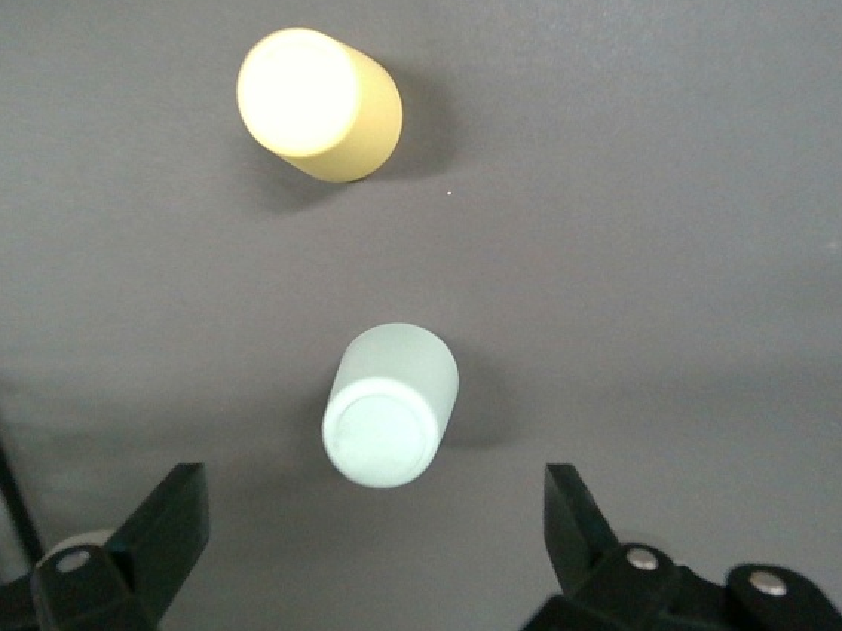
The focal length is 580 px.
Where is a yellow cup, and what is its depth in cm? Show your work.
Location: (317, 101)
Edges: (290, 163), (348, 46)
Span in pixels = sqrt((348 - 290)^2 + (163 - 46)^2) = 131 px
Real span: about 5.9 cm
Distance from the camera = focal length * real span / span in pixels = 580 * 5.9 / 131 = 26.1 cm
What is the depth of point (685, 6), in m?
0.32
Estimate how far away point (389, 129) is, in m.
0.32
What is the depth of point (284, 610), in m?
0.39
